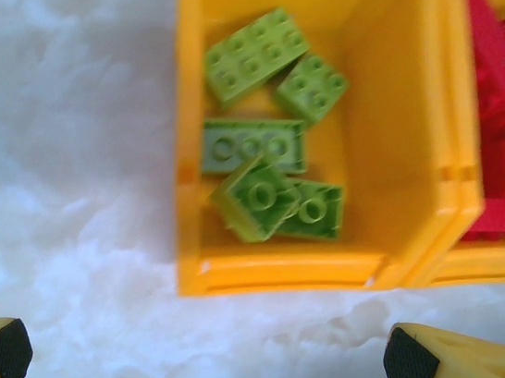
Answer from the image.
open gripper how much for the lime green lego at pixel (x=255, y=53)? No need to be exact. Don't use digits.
three centimetres

